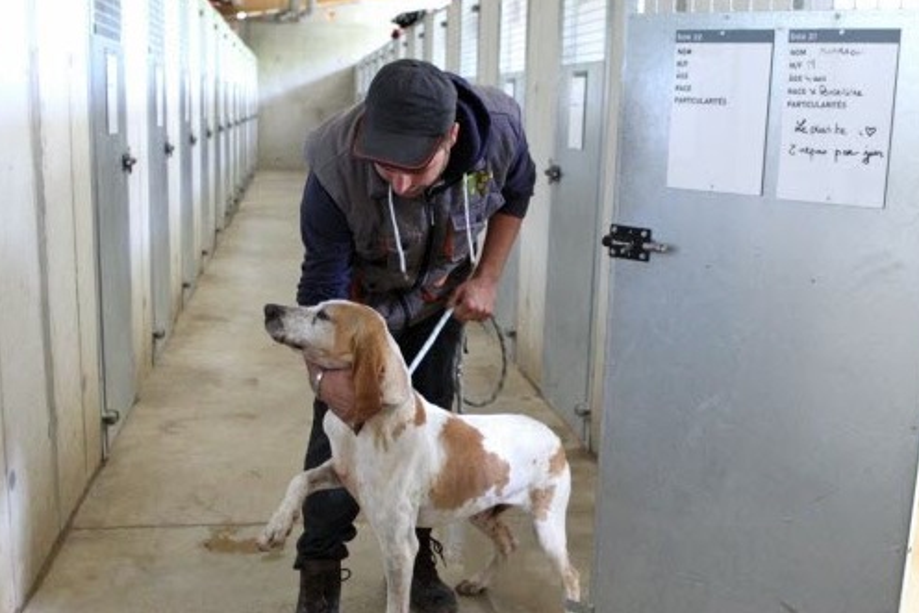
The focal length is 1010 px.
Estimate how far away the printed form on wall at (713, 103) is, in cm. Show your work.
Opposite edges: (725, 29), (713, 193)
Actual size ≈ 31.7 cm
Size in pixels = √((725 − 713)² + (193 − 29)²) = 164 px
Distance = focal length × actual size ÷ size in pixels = 1010 × 31.7 ÷ 164 = 195.2 cm
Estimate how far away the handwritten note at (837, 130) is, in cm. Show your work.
Opposite edges: (844, 28), (828, 205)
Actual size ≈ 32.0 cm
Size in pixels = √((844 − 828)² + (205 − 28)²) = 178 px
Distance = focal length × actual size ÷ size in pixels = 1010 × 32.0 ÷ 178 = 181.6 cm
